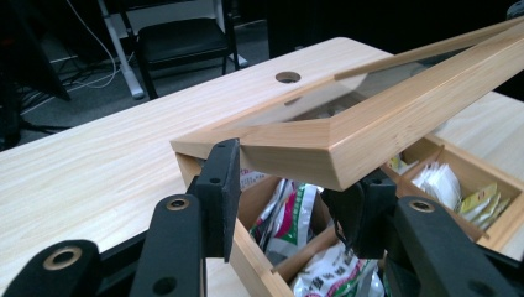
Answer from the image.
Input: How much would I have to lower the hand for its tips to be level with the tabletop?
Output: The drop is 170 mm.
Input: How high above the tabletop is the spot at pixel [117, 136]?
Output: It's 0 mm up.
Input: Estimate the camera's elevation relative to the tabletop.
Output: The camera is at 252 mm.
